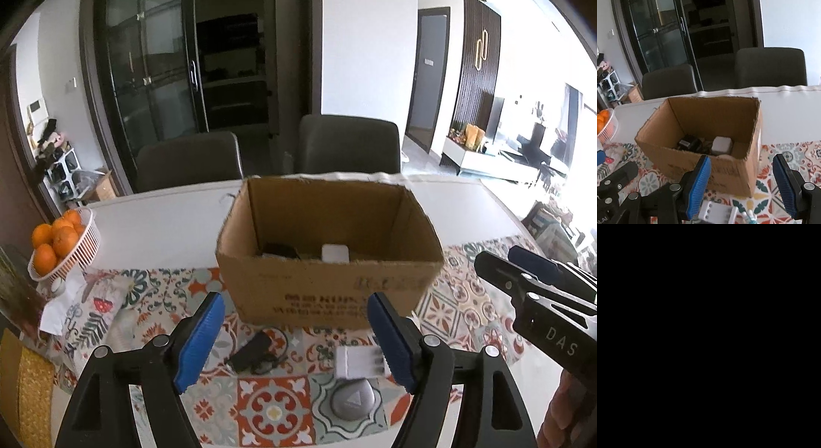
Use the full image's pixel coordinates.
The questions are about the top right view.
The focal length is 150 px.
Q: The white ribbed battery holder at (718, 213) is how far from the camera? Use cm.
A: 25.6 cm
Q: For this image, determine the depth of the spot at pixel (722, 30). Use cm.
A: 290.1 cm
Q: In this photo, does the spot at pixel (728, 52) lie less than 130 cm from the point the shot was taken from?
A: no
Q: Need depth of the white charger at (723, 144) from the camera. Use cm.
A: 36.6 cm
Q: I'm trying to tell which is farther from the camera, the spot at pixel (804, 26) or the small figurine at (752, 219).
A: the spot at pixel (804, 26)
